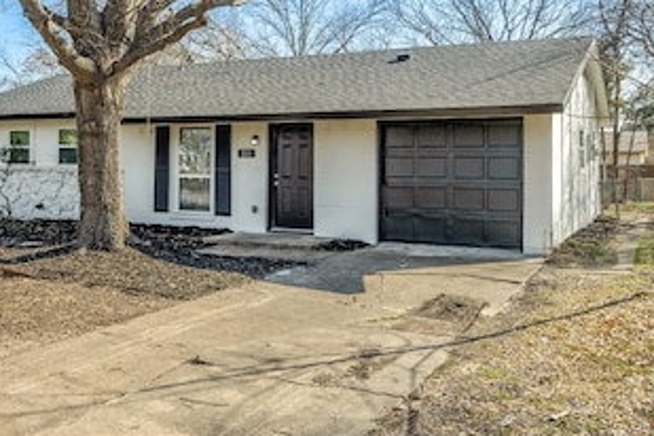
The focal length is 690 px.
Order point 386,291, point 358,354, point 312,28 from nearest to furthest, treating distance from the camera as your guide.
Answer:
point 358,354 < point 386,291 < point 312,28

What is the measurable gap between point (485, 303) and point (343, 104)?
17.8 ft

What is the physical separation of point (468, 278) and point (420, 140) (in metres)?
3.53

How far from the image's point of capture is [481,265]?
982 cm

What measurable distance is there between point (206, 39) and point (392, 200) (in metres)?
4.24

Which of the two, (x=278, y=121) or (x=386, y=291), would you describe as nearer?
(x=386, y=291)

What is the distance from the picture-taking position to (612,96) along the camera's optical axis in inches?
953

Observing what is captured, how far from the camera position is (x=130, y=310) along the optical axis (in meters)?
6.81

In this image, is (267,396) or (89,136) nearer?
(267,396)

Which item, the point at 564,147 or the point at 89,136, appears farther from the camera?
the point at 564,147

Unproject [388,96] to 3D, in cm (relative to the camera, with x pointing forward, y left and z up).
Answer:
(1188, -103, 211)

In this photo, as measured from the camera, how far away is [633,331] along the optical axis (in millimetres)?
6269

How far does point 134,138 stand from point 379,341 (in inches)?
381

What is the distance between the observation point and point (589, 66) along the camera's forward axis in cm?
1449

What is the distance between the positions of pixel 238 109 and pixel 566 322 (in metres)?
7.87

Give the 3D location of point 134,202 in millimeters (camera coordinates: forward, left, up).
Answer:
(14267, 4049, 350)

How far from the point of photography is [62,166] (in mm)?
14742

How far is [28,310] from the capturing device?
21.6 ft

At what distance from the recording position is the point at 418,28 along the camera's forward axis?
30.6 meters

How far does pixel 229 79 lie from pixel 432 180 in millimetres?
5910

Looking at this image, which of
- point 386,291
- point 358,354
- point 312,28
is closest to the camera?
point 358,354

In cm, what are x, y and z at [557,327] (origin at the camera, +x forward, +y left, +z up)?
(642, -203, -95)

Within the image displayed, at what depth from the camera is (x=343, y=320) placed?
21.6 feet
